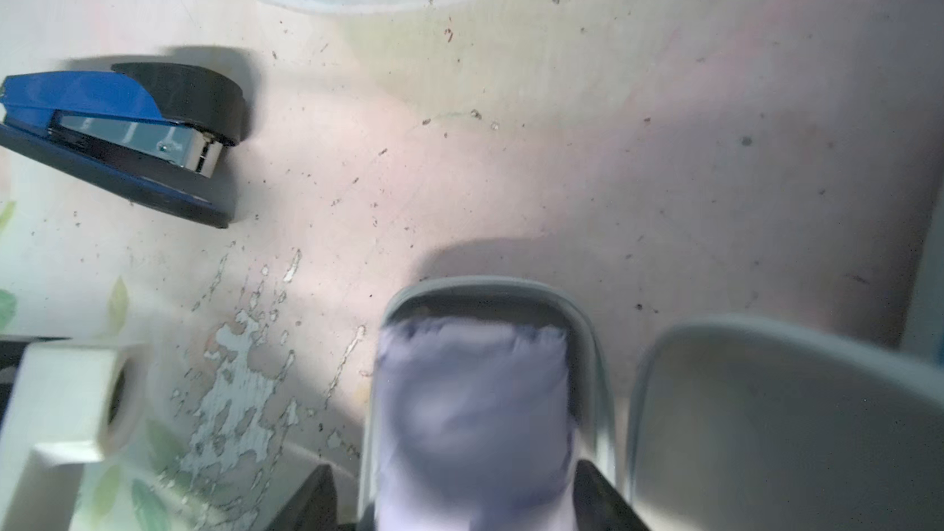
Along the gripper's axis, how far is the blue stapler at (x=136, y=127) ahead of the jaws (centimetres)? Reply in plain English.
About 11.4 cm, forward only.
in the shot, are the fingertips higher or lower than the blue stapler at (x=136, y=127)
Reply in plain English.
The fingertips are lower in the shot.
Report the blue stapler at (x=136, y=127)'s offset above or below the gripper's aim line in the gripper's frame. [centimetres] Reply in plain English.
A correction of 6.2 cm up.
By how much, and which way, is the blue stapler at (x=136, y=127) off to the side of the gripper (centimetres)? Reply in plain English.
14.2 cm left to line up with the blue stapler at (x=136, y=127).
